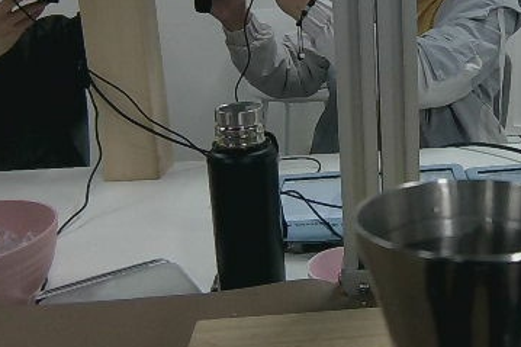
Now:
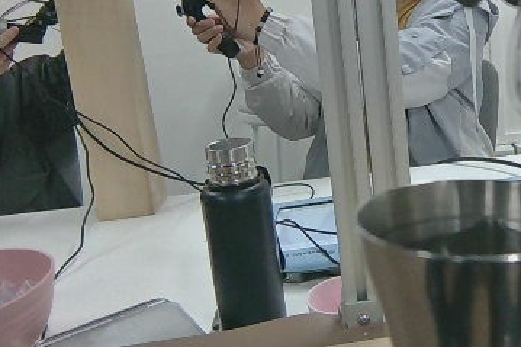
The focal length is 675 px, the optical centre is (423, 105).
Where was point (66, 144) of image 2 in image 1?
[77, 104]
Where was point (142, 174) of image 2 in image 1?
[151, 138]
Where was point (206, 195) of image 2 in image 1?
[213, 157]
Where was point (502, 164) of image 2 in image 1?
[511, 151]
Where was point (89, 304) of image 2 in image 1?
[90, 260]
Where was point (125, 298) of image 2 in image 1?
[126, 257]
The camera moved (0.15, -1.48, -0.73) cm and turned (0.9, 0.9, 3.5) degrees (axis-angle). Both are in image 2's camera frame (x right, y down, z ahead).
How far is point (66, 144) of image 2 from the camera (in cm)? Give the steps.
Same point in image 1: (77, 104)
Lens distortion: small
Without the rotation = (77, 104) rotated by (-0.9, -0.9, -3.5) degrees = (64, 136)
Shift in y = 136 − 144 = -8 px, too small to triangulate
Depth by eye ≈ 156.3 cm
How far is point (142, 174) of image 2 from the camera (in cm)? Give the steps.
Same point in image 1: (151, 138)
Lens distortion: small
Without the rotation = (151, 138) rotated by (-0.9, -0.9, -3.5) degrees = (141, 166)
Shift in y = 166 − 174 = -8 px, too small to triangulate
Depth by eye ≈ 113.1 cm
